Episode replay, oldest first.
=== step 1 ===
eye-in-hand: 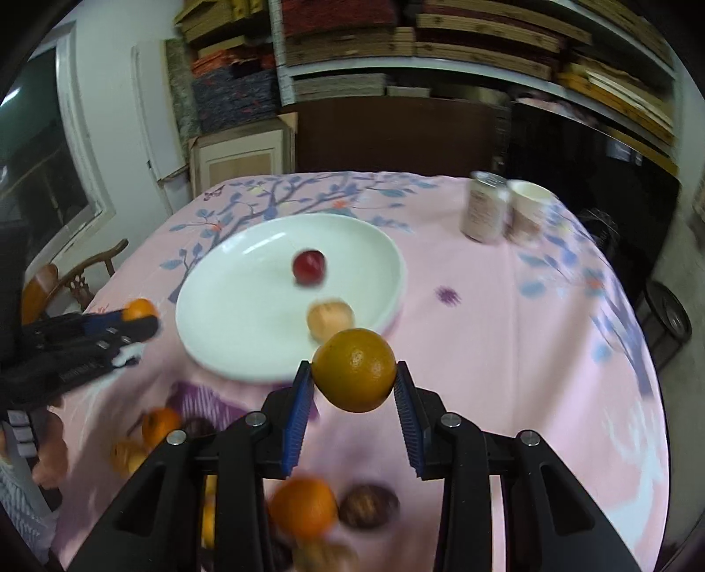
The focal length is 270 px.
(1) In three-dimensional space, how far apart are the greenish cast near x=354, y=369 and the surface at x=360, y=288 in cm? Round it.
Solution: 19 cm
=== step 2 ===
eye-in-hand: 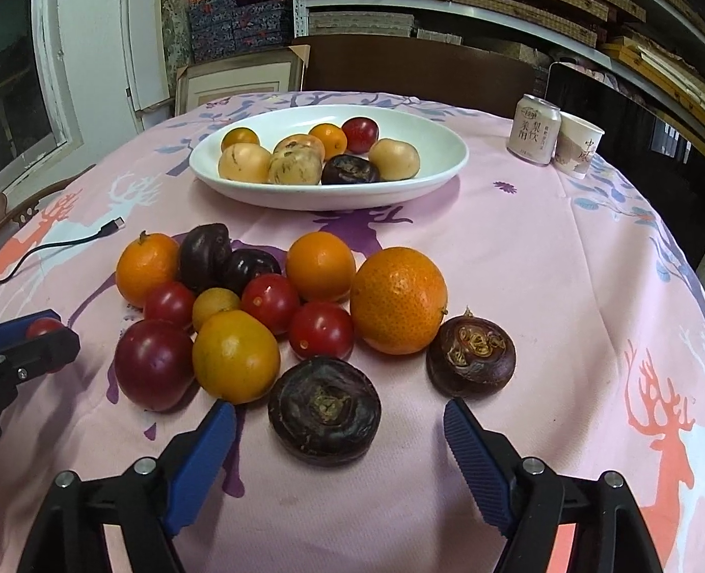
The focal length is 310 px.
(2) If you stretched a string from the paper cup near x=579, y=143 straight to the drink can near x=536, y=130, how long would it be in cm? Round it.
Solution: 7 cm
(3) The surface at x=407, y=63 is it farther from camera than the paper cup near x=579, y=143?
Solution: Yes
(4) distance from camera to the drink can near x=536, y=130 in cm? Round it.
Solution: 32 cm
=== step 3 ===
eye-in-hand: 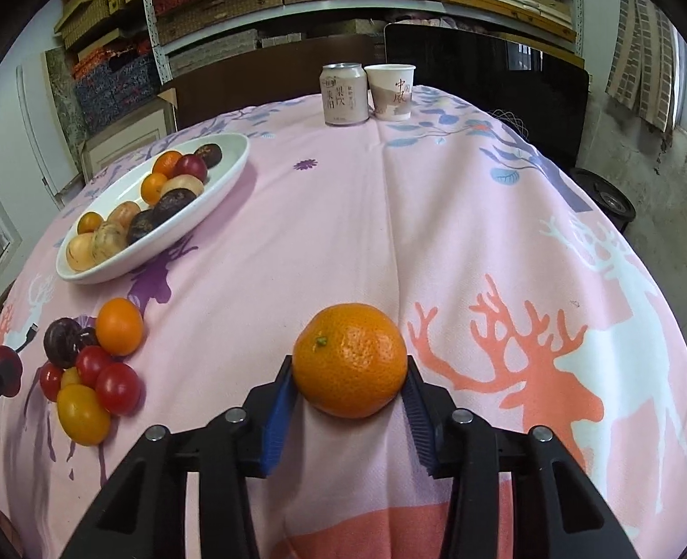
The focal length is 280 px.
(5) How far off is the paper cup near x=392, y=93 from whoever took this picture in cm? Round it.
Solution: 32 cm
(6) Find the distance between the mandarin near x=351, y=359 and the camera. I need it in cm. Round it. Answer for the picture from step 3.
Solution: 10 cm
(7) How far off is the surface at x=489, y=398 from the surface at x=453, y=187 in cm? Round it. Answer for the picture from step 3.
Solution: 16 cm
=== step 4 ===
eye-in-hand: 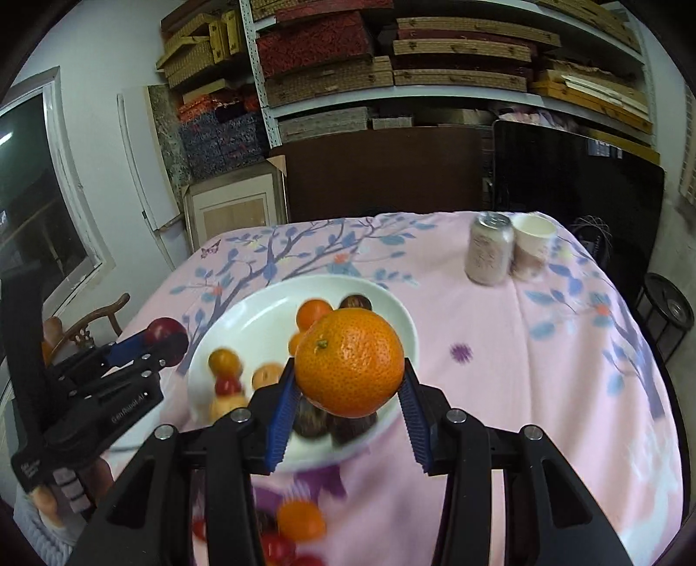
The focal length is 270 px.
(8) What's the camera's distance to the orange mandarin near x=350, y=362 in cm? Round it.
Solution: 10 cm
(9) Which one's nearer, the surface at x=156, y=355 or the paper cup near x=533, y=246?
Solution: The surface at x=156, y=355
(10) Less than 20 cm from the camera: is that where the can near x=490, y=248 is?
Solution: No
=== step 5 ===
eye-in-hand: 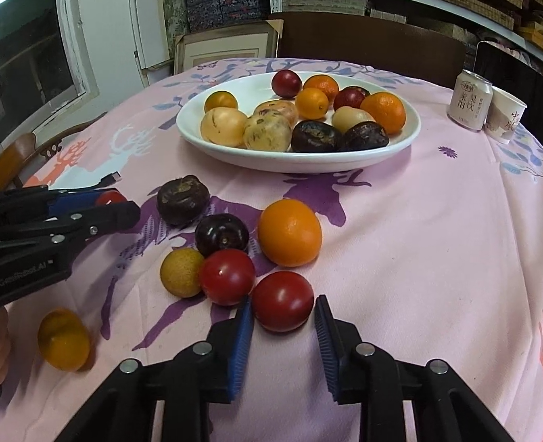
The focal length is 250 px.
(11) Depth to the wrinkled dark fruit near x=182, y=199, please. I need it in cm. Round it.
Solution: 16 cm
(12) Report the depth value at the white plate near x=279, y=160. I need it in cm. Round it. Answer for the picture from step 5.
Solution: 16 cm
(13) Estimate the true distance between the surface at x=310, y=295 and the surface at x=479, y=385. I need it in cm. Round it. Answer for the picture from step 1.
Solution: 20 cm
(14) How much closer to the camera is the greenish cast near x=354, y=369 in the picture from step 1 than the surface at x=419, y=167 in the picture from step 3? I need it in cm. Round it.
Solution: 14 cm
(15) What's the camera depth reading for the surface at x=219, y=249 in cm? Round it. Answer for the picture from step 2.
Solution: 15 cm
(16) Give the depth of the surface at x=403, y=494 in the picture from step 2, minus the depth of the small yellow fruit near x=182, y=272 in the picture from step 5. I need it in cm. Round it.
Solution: -2 cm
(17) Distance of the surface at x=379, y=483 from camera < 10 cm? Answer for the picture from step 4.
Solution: No
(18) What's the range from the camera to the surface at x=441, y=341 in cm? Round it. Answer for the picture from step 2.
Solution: 13 cm
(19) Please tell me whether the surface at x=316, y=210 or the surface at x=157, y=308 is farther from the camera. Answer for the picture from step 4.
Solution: The surface at x=316, y=210
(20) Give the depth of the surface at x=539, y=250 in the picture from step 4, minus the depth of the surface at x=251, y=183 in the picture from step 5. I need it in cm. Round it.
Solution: 10 cm
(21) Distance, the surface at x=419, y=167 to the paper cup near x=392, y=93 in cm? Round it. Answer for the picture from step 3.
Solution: 17 cm
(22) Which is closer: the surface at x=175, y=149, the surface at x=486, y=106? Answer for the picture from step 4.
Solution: The surface at x=486, y=106
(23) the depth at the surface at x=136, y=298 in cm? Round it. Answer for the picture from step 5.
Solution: 14 cm
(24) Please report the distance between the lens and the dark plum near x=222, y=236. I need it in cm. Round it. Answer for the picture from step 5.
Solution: 14 cm
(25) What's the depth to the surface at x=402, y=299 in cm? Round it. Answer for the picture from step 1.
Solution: 29 cm
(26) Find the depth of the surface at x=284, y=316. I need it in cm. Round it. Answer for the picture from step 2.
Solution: 13 cm
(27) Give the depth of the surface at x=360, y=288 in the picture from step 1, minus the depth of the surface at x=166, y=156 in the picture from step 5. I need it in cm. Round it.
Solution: 5 cm
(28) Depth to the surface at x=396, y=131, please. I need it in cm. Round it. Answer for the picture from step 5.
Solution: 21 cm
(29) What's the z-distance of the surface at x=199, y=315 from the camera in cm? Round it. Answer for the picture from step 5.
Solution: 13 cm
